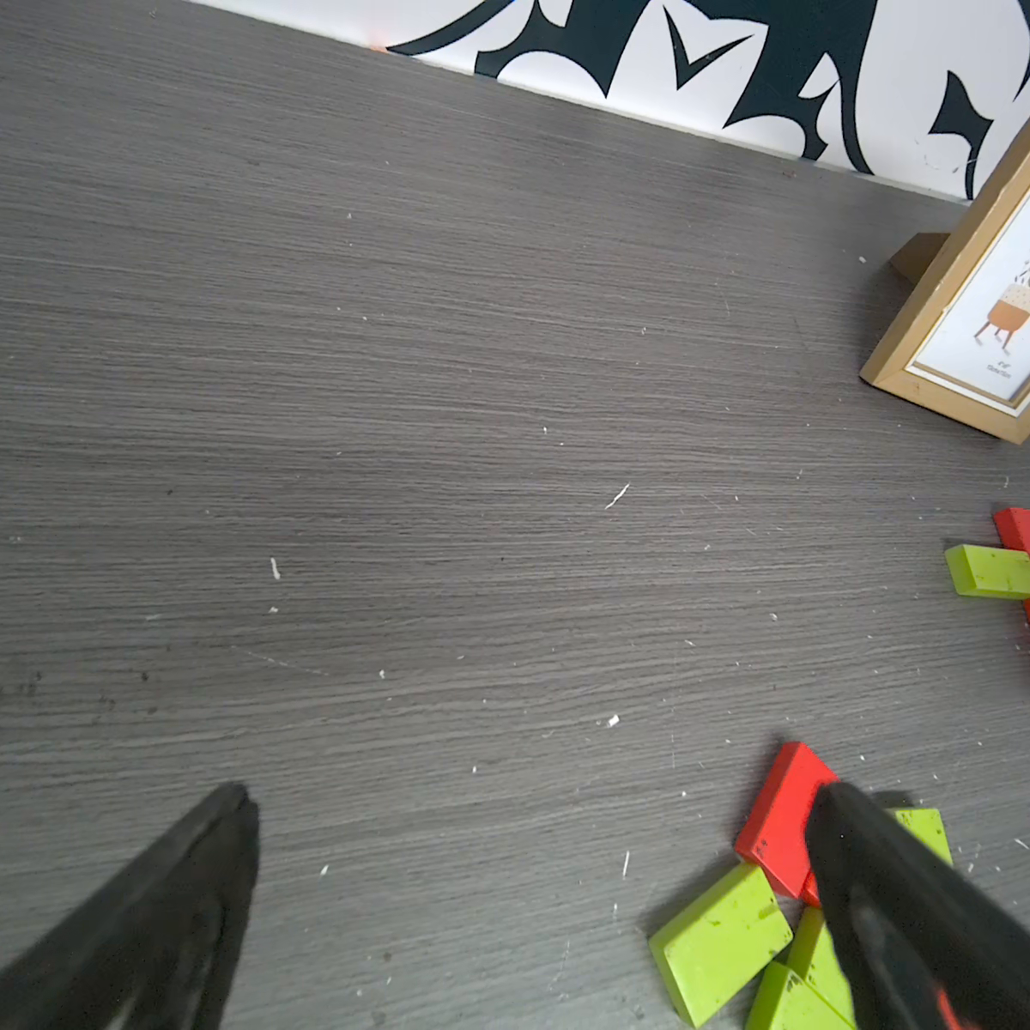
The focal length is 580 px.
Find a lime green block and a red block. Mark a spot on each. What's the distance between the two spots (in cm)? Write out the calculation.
Lime green block: pixel (728, 935), depth ~ 24.9 cm
Red block: pixel (774, 831), depth ~ 27.3 cm
Offset in the image plane ~ 4.2 cm
Depth offset = 27.3 - 24.9 = 2.4 cm
Straight-line distance = sqrt(offset in the image plane**2 + depth offset**2) = sqrt(4.2**2 + 2.4**2) = 4.8 cm
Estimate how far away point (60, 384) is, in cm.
27.3
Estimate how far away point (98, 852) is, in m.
0.211
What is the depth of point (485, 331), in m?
0.360
